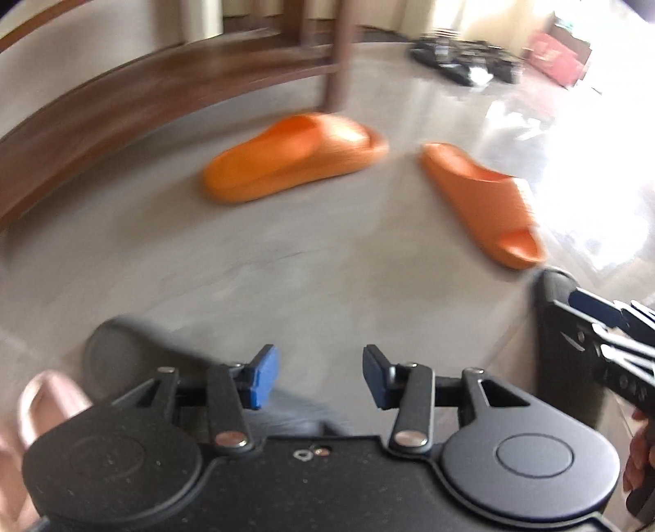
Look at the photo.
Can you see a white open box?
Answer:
no
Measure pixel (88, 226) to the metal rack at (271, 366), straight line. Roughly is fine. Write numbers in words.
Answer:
no metal rack in view
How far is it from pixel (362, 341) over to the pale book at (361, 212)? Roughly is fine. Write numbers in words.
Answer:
not in the image
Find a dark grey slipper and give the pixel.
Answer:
(123, 356)
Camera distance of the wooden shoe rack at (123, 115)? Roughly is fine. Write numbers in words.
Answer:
thirty centimetres
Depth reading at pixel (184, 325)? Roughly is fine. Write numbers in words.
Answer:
twenty-nine centimetres
